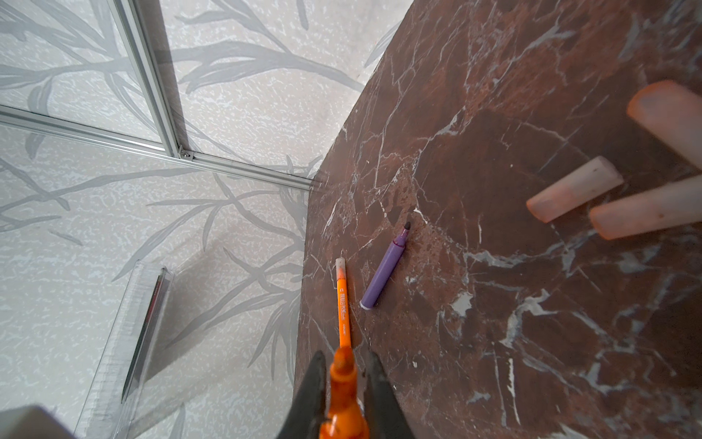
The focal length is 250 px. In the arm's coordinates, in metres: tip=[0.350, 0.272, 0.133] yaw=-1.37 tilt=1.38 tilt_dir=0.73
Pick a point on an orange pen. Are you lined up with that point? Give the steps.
Orange pen: pixel (343, 303)
Going straight down, the gripper lands at: (549, 365)
Offset right in the image ≈ -0.257 m
Offset up in the image ≈ 0.089 m
Image right, in the arm's axes = (cos(yaw), sin(yaw)) = (cos(-1.37), sin(-1.37)) = (0.199, -0.980)
Image up, in the arm's axes = (-sin(yaw), cos(yaw)) = (0.980, 0.199)
Move = offset right × image right + offset up × image up = -0.257 × (0.199, -0.980) + 0.089 × (0.980, 0.199) = (0.036, 0.270) m
Goal = tip + move = (0.350, 0.272) + (0.036, 0.270) = (0.386, 0.542) m
Distance to move = √(0.036² + 0.270²) = 0.272 m
Lined up (within 0.02 m)? 0.272 ≥ 0.02, so no
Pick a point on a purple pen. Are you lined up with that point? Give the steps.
Purple pen: pixel (384, 274)
Going straight down, the gripper lands at: (549, 365)
Offset right in the image ≈ -0.135 m
Offset up in the image ≈ 0.092 m
Image right, in the arm's axes = (cos(yaw), sin(yaw)) = (cos(-1.37), sin(-1.37)) = (0.199, -0.980)
Image up, in the arm's axes = (-sin(yaw), cos(yaw)) = (0.980, 0.199)
Move = offset right × image right + offset up × image up = -0.135 × (0.199, -0.980) + 0.092 × (0.980, 0.199) = (0.063, 0.151) m
Goal = tip + move = (0.350, 0.272) + (0.063, 0.151) = (0.413, 0.423) m
Distance to move = √(0.063² + 0.151²) = 0.164 m
Lined up (within 0.02 m)? 0.164 ≥ 0.02, so no
